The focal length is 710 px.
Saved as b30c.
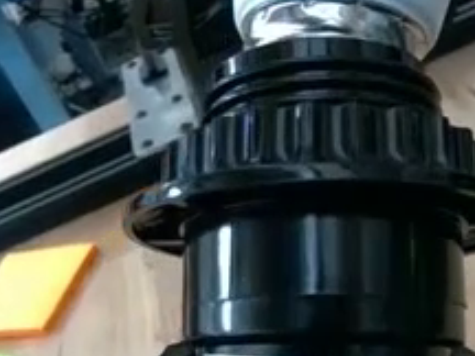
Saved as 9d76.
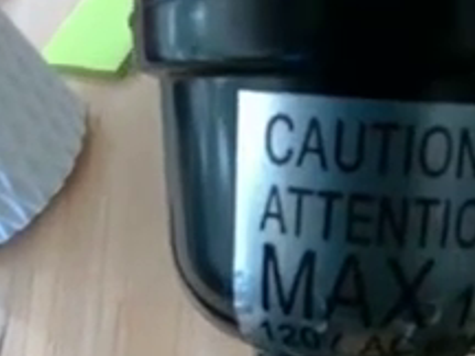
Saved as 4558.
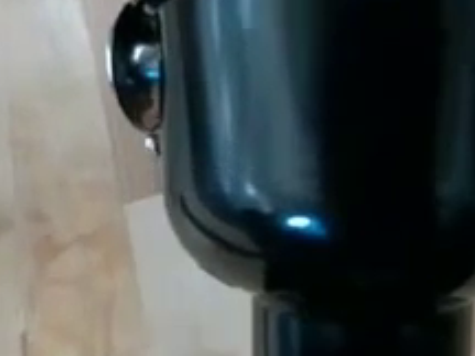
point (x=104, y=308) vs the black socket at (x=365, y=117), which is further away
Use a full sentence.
Between point (x=104, y=308) and the black socket at (x=365, y=117), the more distant from the lens is point (x=104, y=308).
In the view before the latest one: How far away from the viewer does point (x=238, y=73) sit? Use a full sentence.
Seen from the camera, point (x=238, y=73) lies at a depth of 0.065 m.
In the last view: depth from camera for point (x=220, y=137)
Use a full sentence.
The camera sees point (x=220, y=137) at a depth of 0.065 m.
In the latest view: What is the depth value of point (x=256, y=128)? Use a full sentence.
In camera coordinates, point (x=256, y=128) has a depth of 0.063 m.
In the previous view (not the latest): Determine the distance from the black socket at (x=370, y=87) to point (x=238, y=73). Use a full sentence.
Measured in 3D, the distance from the black socket at (x=370, y=87) to point (x=238, y=73) is 0.012 m.
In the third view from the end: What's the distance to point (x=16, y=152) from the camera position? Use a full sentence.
The distance from the camera to point (x=16, y=152) comes out to 0.663 m.
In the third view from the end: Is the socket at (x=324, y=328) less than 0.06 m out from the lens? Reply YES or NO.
NO
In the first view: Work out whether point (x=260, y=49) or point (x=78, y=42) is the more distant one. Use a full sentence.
Out of point (x=260, y=49) and point (x=78, y=42), the one further from the camera is point (x=78, y=42).
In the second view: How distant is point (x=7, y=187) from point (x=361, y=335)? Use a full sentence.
A string stretched from point (x=361, y=335) to point (x=7, y=187) would measure 0.302 m.
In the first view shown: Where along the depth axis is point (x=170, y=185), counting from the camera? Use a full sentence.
From where the picture was taken, point (x=170, y=185) is about 0.090 m away.
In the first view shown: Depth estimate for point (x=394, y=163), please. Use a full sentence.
Point (x=394, y=163) lies at roughly 0.082 m from the camera.
